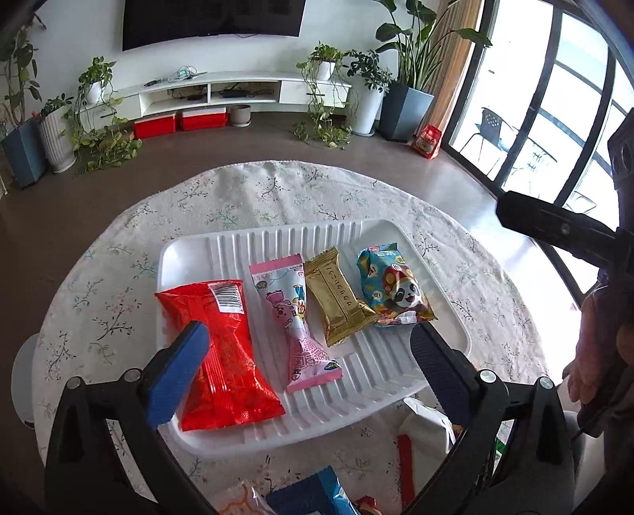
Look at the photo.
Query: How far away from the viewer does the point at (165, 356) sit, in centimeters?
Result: Approximately 7.0 centimeters.
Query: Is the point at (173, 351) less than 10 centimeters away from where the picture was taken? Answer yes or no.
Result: Yes.
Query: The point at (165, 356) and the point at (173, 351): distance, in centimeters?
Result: Approximately 0.4 centimeters.
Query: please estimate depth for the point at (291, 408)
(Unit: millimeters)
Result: Approximately 165 millimeters.
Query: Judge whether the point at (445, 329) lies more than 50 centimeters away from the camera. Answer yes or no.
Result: No.
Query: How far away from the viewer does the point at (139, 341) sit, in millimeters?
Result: Approximately 173 millimeters.
